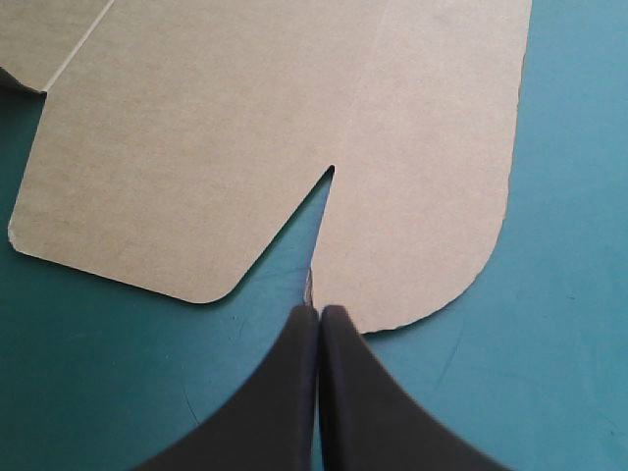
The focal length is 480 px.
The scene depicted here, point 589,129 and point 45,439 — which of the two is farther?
point 589,129

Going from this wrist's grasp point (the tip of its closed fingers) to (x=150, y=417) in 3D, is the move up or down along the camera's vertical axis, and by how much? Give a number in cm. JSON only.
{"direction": "down", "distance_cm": 5.7}

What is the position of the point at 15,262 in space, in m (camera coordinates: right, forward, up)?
(-0.145, 0.239, -0.024)

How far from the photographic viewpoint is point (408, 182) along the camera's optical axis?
0.27 meters

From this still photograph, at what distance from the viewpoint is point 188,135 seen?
0.28m

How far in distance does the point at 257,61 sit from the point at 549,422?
0.25 meters

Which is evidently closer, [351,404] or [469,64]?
[351,404]

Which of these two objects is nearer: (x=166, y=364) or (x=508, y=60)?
(x=166, y=364)

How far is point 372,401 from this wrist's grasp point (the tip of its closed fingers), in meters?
0.05

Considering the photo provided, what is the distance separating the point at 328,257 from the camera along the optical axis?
0.25 metres

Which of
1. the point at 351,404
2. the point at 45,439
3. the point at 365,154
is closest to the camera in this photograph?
the point at 351,404

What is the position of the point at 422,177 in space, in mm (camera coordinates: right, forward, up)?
(62, 276, 20)

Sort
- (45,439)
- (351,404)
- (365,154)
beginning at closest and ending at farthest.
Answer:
(351,404) < (45,439) < (365,154)

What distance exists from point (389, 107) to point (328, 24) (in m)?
0.08

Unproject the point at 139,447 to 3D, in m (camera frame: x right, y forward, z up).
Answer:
(-0.073, 0.206, -0.099)

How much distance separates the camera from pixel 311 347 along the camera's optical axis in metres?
0.10

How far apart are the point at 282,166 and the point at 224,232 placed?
50 millimetres

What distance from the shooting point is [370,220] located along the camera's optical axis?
0.859ft

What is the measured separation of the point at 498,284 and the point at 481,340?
0.106 ft

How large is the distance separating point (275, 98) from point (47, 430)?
203mm

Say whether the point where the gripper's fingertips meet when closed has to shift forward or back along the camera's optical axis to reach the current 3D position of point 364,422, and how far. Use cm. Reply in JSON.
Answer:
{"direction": "back", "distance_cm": 5.1}

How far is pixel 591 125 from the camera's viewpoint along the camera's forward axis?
0.998 feet

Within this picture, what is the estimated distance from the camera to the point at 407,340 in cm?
23.5

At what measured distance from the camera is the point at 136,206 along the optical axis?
0.26 m

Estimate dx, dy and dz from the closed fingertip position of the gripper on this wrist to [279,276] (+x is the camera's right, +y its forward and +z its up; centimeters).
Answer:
(-1.8, 12.2, 0.0)

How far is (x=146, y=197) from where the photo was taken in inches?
10.20

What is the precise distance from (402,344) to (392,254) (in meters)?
0.05
